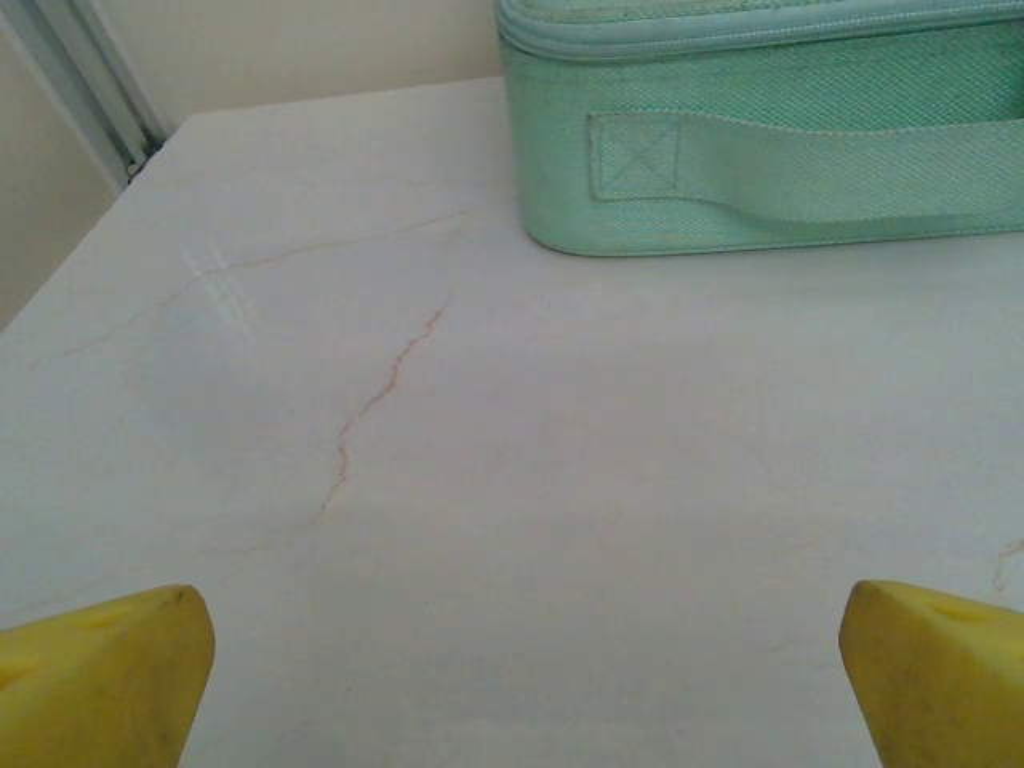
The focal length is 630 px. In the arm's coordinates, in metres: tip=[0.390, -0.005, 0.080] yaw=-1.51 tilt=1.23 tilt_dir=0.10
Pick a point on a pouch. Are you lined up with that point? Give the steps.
Pouch: at (768, 128)
Spot straight below the gripper: (558, 749)
Gap right in the picture: about 0.082 m
Gap up in the picture: about 0.161 m
Picture right, in the arm's axes = (cos(yaw), sin(yaw)) = (cos(-1.51), sin(-1.51)) = (0.061, -0.998)
Picture up, in the arm's axes = (-sin(yaw), cos(yaw)) = (0.998, 0.061)
Move = gap right * picture right + gap up * picture up = 0.082 * (0.061, -0.998) + 0.161 * (0.998, 0.061) = (0.166, -0.072) m
New position = tip + move = (0.390, -0.005) + (0.166, -0.072) = (0.556, -0.077) m
Distance to move = sqrt(0.166^2 + (-0.072)^2) = 0.181 m
Lined up (within 0.02 m)? 0.181 >= 0.02, so no
